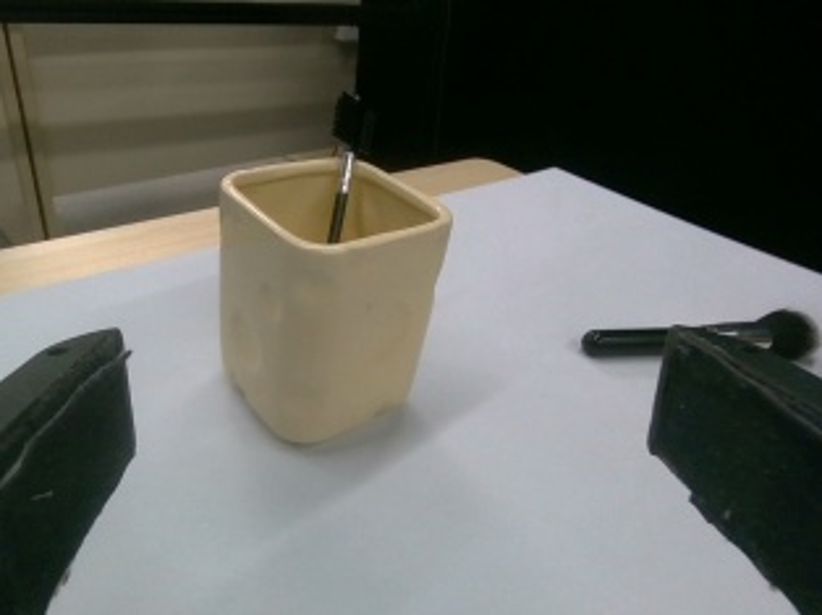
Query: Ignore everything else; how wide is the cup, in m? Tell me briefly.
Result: The span of the cup from edge to edge is 0.096 m.
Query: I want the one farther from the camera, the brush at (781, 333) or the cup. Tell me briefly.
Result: As for the brush at (781, 333) and the cup, the farther away is the brush.
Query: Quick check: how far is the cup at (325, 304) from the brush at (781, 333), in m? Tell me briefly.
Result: Measured in 3D, the distance from the cup at (325, 304) to the brush at (781, 333) is 0.329 m.
